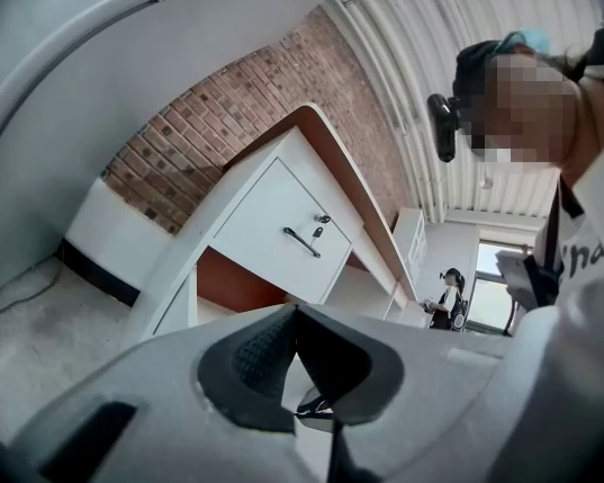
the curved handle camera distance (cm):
32.3
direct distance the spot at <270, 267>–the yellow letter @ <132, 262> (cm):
Not in the image.
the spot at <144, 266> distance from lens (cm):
50.8
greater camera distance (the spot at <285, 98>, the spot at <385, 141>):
spot at <385, 141>
